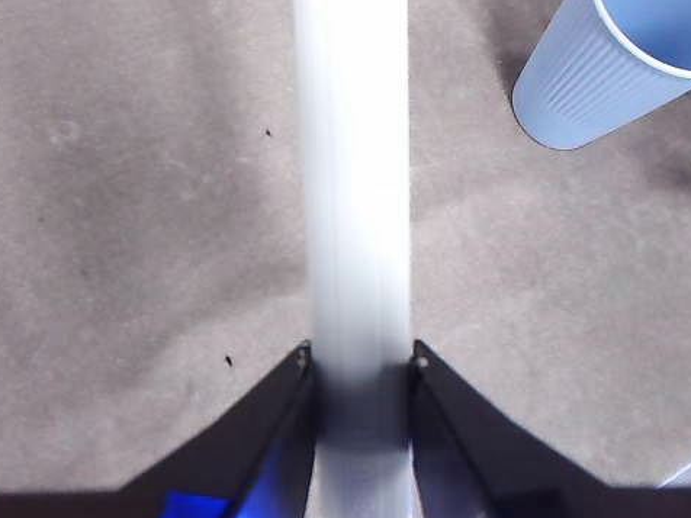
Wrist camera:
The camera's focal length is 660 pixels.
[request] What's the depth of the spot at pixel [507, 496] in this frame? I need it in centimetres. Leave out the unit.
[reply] 7.5
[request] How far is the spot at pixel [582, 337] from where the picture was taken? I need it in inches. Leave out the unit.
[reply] 13.9
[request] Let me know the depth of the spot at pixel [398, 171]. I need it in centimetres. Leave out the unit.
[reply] 10.9
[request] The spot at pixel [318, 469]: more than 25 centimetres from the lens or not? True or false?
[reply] False
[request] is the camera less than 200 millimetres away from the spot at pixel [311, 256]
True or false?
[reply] True
